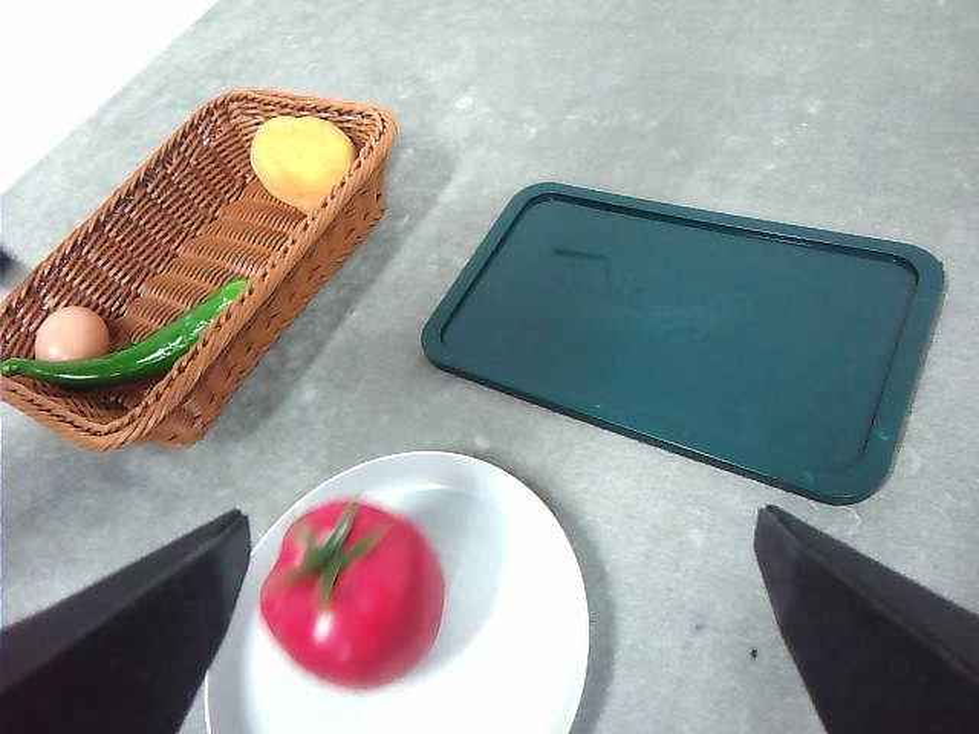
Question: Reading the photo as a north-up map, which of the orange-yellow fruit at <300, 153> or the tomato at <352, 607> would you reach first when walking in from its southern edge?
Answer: The tomato.

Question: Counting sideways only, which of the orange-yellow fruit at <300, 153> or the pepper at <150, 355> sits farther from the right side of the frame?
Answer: The pepper.

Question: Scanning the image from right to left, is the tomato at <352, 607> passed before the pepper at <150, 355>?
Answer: Yes.

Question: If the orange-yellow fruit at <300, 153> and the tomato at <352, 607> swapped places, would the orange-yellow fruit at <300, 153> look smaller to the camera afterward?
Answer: No.

